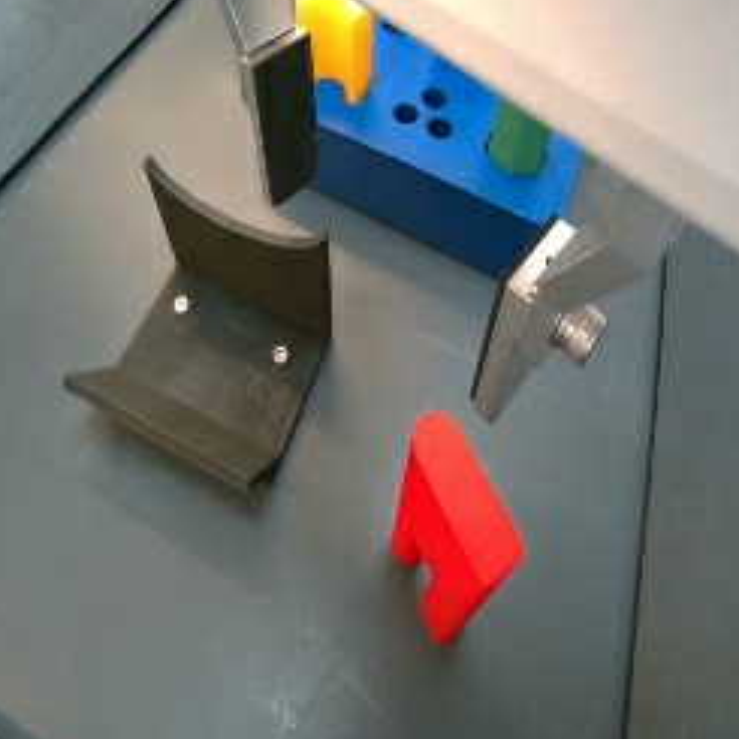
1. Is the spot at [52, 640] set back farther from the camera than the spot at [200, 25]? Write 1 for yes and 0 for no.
0
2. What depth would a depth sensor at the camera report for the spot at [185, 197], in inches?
The spot at [185, 197] sits 11.2 inches from the camera.
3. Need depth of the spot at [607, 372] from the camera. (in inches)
In camera coordinates, the spot at [607, 372] has a depth of 12.5 inches.
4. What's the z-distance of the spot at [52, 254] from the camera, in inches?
From the lens, the spot at [52, 254] is about 13.4 inches away.
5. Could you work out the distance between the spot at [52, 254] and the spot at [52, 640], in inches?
The spot at [52, 640] lies at a distance from the spot at [52, 254] of about 8.2 inches.
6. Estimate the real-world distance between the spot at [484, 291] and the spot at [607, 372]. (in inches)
The Euclidean distance from the spot at [484, 291] to the spot at [607, 372] measures 3.6 inches.
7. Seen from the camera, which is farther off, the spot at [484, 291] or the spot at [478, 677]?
Between the spot at [484, 291] and the spot at [478, 677], the greater distance from the camera belongs to the spot at [484, 291].
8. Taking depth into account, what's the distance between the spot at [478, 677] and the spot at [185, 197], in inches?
Measured in 3D, the distance from the spot at [478, 677] to the spot at [185, 197] is 10.3 inches.
